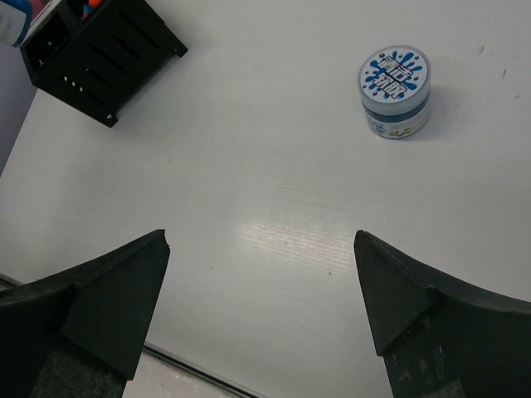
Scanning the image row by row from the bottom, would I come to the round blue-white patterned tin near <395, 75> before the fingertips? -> No.
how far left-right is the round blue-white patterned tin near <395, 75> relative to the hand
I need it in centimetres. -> Right 11.6 centimetres.
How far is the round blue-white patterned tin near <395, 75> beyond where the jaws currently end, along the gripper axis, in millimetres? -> Roughly 193 millimetres.
